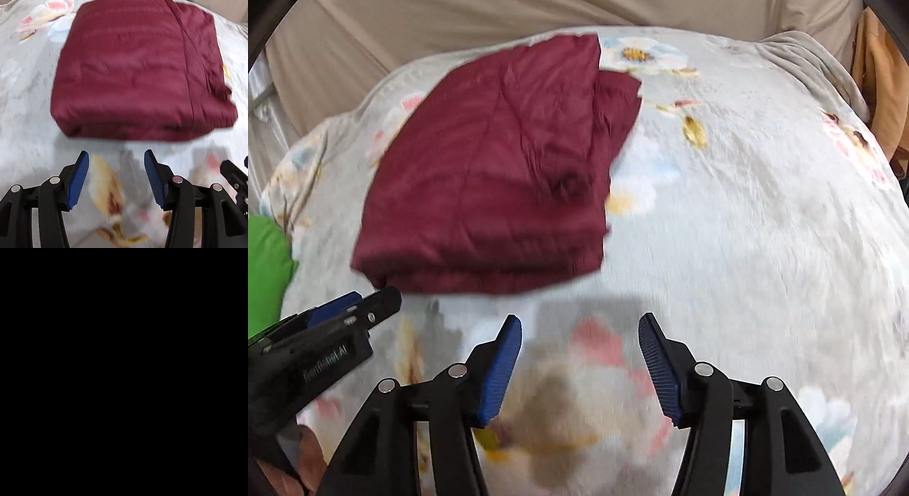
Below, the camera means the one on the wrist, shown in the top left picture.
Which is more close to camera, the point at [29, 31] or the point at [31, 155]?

point at [31, 155]

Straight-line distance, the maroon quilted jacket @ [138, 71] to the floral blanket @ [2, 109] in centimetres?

23.5

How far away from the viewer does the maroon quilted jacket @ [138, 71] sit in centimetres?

14.1

